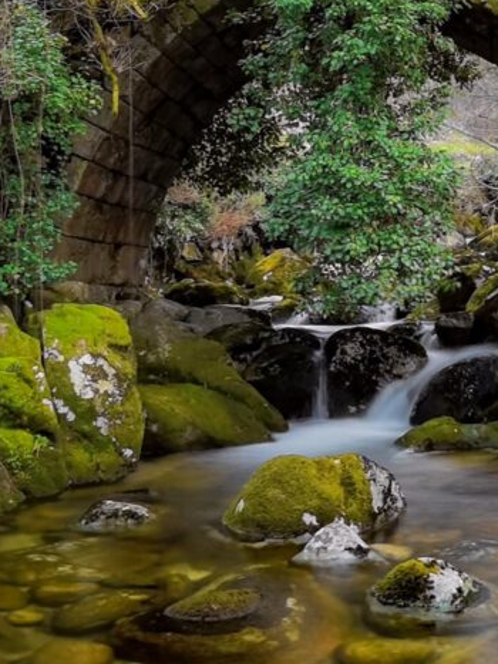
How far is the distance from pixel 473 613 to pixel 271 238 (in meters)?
4.90

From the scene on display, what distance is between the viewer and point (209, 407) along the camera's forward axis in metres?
8.06

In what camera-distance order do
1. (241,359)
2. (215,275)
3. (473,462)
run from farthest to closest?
(215,275) → (241,359) → (473,462)

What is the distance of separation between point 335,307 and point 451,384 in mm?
2356

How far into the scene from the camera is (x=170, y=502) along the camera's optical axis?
229 inches

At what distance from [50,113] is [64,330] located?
1.78 meters

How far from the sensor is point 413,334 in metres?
11.0

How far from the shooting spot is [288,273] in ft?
60.2

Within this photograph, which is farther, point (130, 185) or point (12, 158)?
point (130, 185)

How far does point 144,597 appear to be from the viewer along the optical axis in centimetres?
396

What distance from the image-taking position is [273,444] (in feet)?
27.0

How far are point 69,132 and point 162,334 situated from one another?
7.45ft

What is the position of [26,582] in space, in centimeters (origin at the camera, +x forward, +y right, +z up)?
(427, -106, -120)

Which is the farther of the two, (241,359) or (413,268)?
(241,359)

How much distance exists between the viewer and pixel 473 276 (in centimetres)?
1361

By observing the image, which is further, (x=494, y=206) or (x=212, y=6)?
(x=494, y=206)

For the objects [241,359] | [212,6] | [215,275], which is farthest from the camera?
[215,275]

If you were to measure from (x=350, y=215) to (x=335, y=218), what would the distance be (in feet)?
0.49

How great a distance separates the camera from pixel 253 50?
9.17m

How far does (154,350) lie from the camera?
870 cm

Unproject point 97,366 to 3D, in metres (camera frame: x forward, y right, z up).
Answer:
(6.88, -1.17, -0.27)

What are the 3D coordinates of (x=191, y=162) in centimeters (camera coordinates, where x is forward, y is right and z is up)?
(1111, -72, 219)

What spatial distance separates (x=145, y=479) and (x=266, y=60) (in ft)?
13.2
